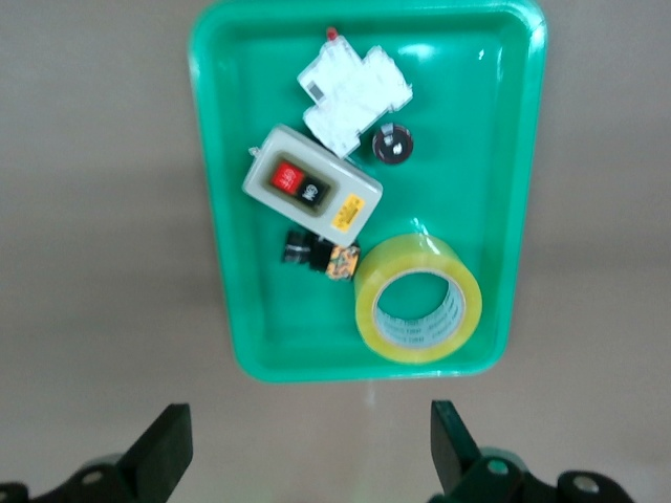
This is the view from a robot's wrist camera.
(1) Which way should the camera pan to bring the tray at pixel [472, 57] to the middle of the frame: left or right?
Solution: Right
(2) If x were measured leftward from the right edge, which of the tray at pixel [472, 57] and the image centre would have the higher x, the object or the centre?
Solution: The centre
